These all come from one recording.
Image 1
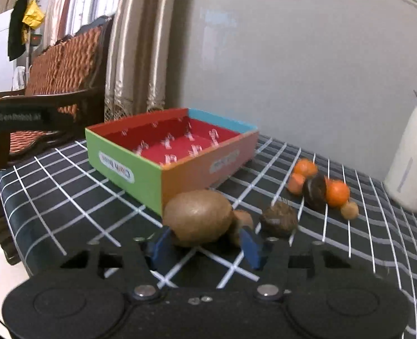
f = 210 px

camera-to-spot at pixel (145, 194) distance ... 8.4 inches
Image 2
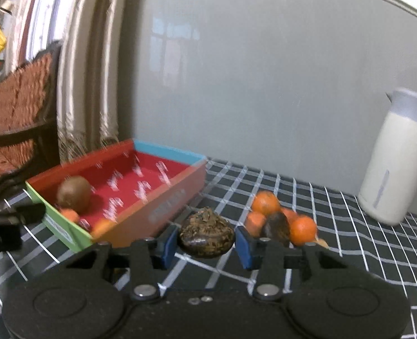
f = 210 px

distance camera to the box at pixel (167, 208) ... 9.8 inches
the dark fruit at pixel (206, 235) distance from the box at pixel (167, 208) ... 5.7 inches
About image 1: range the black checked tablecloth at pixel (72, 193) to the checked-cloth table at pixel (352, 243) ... 13.8 inches
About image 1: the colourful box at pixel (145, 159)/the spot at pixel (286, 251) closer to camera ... the spot at pixel (286, 251)
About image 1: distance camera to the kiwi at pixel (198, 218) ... 5.4 inches
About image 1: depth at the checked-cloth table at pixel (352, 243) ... 7.9 inches
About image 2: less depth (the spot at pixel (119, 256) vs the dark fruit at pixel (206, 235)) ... the spot at pixel (119, 256)
